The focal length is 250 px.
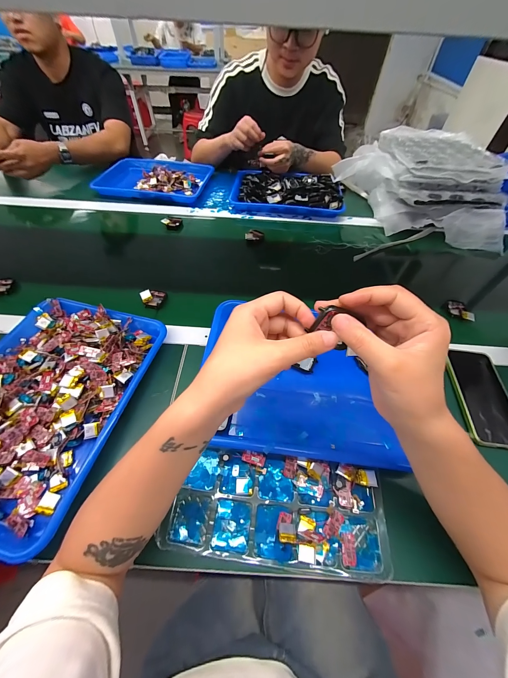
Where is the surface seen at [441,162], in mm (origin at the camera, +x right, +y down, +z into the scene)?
(459, -432, 620)

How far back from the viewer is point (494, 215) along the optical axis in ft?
1.986

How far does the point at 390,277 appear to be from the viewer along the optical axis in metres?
1.622

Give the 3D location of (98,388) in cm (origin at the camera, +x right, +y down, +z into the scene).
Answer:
(-22.5, 7.2, 36.5)

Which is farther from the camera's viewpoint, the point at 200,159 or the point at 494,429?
the point at 200,159

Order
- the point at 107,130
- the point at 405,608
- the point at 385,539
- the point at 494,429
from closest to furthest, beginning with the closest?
the point at 385,539 → the point at 494,429 → the point at 405,608 → the point at 107,130

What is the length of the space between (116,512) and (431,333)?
0.943 ft

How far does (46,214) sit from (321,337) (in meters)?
1.054

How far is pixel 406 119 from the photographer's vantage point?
196.4 cm

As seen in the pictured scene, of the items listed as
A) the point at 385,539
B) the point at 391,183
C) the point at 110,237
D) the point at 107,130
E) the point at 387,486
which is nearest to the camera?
the point at 385,539

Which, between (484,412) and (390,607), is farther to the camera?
(390,607)

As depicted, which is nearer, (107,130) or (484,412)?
(484,412)

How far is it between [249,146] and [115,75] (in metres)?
0.658

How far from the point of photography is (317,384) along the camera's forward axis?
0.388 metres

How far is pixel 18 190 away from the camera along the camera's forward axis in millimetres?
919

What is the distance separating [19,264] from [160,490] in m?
1.502

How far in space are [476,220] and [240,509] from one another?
0.796 metres

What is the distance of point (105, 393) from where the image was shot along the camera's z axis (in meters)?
0.362

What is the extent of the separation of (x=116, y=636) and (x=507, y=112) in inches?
69.75

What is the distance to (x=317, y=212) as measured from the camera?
2.246 feet

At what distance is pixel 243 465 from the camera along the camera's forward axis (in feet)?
1.092

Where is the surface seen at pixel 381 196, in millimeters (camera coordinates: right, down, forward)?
(346, -384, 683)

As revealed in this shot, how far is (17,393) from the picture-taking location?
36.4 cm
